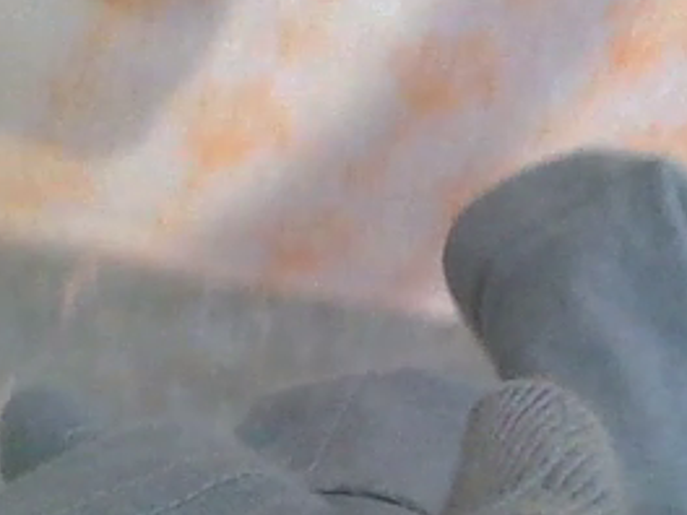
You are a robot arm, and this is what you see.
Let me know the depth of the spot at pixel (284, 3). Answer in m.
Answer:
0.404
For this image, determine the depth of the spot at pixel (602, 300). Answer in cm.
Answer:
14.9
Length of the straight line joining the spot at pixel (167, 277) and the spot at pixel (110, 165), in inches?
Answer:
3.0
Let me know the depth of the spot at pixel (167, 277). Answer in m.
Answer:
0.513
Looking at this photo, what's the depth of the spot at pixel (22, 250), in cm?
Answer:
47.6
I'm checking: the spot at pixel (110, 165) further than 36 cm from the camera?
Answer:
Yes
